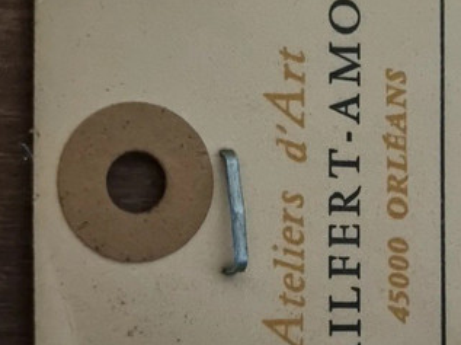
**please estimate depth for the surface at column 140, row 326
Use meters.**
0.15 m

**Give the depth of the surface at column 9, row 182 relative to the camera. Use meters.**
0.15 m

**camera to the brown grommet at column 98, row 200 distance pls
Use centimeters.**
15 cm

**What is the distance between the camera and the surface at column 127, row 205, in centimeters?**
16 cm

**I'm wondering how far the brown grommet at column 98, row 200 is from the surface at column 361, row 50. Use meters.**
0.03 m

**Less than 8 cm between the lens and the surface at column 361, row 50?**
no

